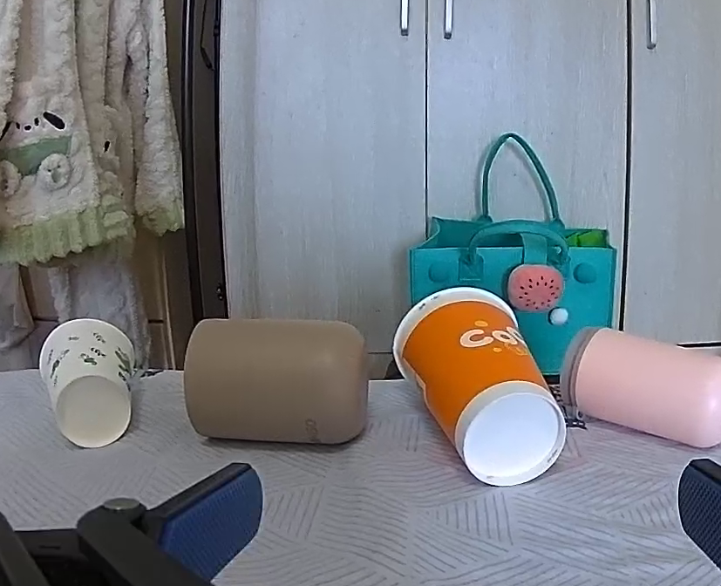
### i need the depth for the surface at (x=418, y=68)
1.036 meters

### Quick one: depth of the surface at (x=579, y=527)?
0.294 meters

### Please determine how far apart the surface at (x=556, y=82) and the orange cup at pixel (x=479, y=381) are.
0.831 meters

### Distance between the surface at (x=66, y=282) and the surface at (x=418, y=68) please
0.714 meters

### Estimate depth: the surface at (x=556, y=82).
1.023 meters

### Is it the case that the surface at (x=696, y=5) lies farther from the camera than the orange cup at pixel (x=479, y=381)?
yep

